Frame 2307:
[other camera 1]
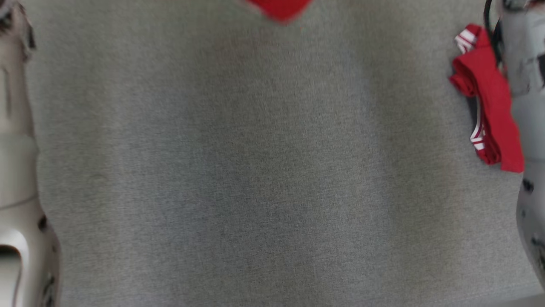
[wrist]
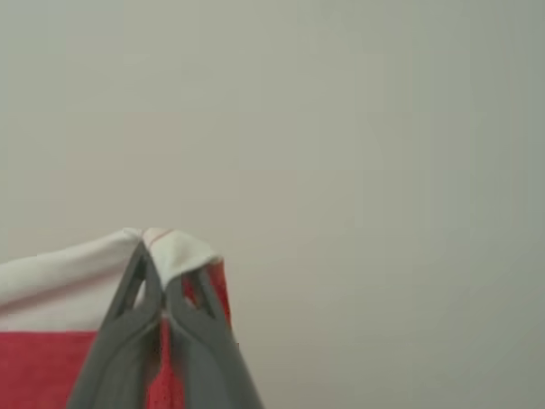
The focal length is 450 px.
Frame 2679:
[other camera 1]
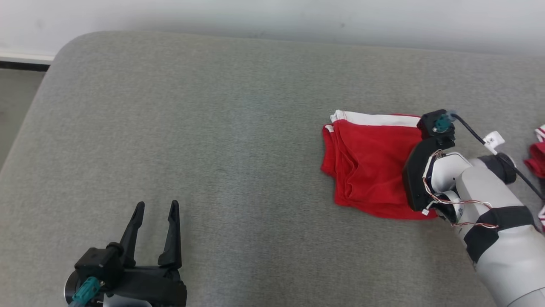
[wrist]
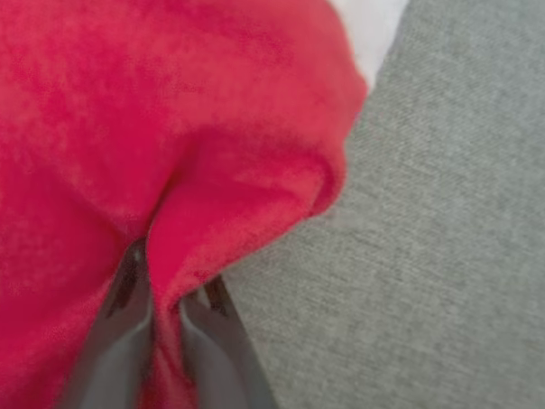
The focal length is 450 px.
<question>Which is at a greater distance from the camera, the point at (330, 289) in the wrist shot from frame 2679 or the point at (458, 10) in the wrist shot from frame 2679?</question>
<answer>point at (458, 10) in the wrist shot from frame 2679</answer>
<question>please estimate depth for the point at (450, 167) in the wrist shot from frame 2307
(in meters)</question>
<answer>0.332</answer>
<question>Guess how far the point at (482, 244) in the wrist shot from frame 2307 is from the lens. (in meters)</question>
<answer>0.330</answer>
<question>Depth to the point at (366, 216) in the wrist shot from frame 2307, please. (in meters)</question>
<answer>0.332</answer>
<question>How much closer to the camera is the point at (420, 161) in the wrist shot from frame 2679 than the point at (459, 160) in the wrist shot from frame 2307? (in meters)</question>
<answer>0.215</answer>
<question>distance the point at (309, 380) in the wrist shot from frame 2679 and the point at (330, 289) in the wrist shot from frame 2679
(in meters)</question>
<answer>0.022</answer>
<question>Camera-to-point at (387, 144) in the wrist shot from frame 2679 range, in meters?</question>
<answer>0.116</answer>
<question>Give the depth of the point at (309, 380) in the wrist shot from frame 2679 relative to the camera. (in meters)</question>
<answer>0.102</answer>
